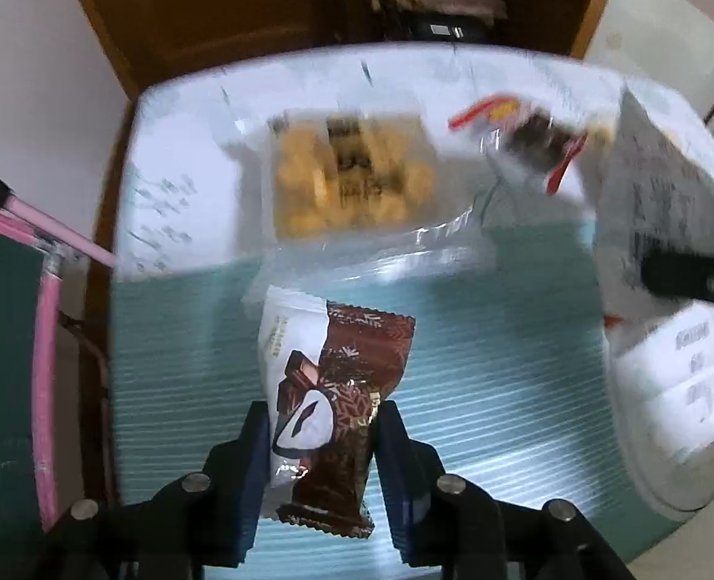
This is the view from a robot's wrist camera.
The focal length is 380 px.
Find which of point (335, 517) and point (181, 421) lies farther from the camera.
point (181, 421)
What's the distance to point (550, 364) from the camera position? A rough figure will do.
7 in
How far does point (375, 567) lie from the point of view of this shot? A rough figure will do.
5 in
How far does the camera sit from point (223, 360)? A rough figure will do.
7 in
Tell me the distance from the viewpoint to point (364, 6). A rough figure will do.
39 in
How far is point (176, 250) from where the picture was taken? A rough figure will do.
8 in
